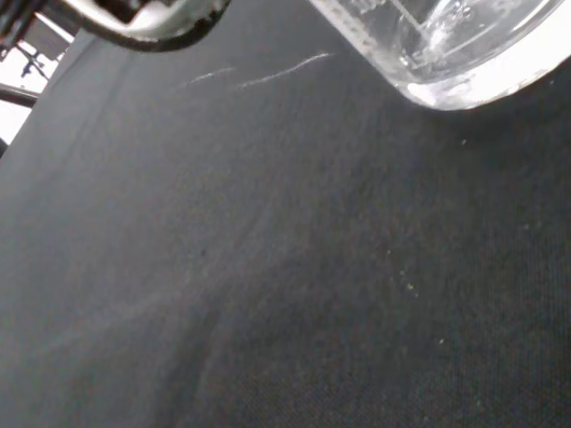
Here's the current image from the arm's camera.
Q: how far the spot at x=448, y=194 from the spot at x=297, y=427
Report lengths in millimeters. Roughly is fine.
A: 60
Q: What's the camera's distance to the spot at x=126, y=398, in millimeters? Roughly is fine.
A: 202
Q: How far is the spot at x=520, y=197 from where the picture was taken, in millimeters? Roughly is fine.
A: 129
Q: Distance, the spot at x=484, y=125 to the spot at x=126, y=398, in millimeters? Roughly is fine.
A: 132
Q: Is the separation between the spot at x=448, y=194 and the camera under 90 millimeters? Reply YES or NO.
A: NO.
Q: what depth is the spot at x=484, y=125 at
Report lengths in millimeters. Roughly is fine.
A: 149
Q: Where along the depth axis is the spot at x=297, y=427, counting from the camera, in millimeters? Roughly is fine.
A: 140
